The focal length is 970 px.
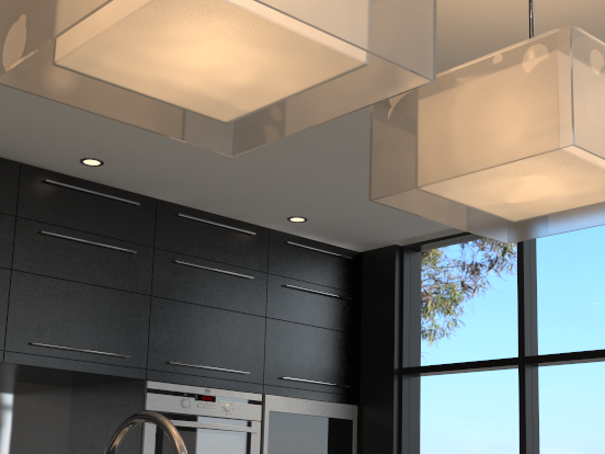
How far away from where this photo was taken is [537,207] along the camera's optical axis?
242cm

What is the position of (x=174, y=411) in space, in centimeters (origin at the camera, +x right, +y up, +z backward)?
(-61, -88, -452)

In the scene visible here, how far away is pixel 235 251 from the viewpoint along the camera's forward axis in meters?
4.95

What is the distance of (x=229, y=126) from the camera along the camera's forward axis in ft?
6.69

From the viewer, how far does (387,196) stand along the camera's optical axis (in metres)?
2.34

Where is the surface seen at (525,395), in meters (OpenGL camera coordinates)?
(1.07, -0.81, -4.65)

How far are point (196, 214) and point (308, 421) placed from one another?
1.26 meters

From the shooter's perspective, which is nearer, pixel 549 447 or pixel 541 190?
pixel 541 190

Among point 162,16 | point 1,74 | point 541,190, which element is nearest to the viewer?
point 162,16

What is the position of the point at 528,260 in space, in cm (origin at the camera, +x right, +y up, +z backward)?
(112, -17, -486)

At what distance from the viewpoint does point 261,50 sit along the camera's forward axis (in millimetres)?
1618

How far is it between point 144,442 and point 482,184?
8.64 feet

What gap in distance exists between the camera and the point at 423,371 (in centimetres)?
515

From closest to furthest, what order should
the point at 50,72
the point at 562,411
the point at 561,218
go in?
the point at 50,72, the point at 561,218, the point at 562,411

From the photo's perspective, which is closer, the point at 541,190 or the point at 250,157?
the point at 541,190

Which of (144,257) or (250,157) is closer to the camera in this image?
(250,157)

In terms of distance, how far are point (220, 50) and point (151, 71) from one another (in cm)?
15

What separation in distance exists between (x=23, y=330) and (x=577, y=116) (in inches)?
111

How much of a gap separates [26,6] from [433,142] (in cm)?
96

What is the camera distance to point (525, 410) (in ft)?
15.2

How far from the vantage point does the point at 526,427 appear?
461 centimetres

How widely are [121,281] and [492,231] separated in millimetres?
2294

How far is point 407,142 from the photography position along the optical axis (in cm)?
225
